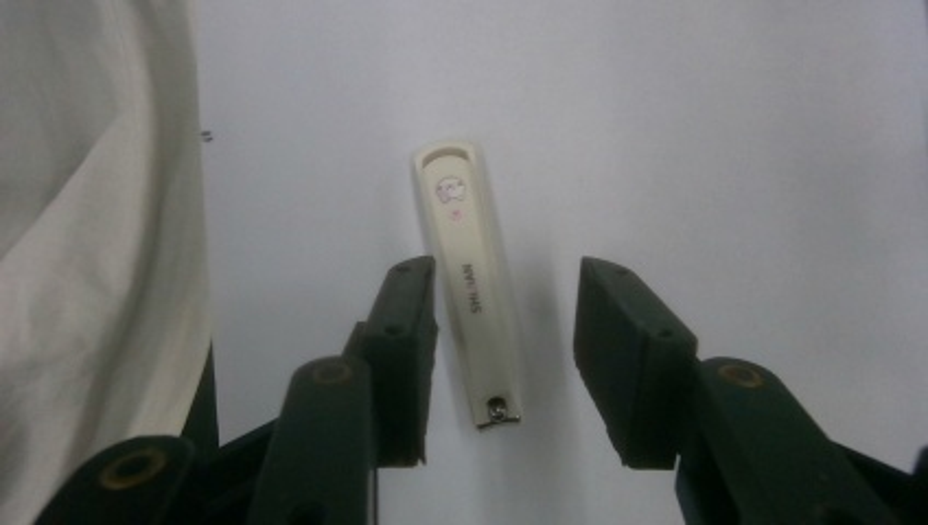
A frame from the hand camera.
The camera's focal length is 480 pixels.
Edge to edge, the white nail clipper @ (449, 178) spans 16 mm.
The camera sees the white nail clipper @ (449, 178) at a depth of 121 mm.
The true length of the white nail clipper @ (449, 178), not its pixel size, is 71 mm.
